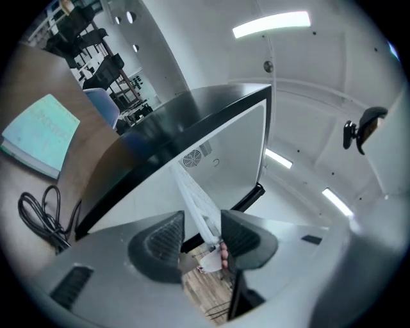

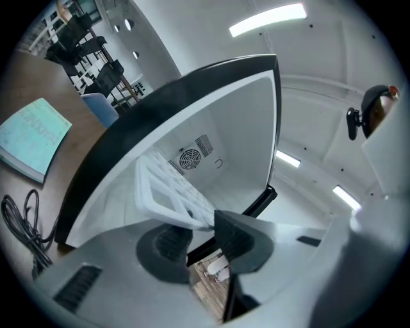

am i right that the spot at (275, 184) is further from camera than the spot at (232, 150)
yes

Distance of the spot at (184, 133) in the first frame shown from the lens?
About 104 mm from the camera.

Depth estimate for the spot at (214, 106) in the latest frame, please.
I'd estimate 245 mm.

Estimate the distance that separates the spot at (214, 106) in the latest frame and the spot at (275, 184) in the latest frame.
~3431 mm

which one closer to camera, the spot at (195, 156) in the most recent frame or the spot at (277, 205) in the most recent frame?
The spot at (195, 156) in the most recent frame is closer to the camera.

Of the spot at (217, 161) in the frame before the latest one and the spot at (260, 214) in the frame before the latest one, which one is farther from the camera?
Farther: the spot at (260, 214) in the frame before the latest one

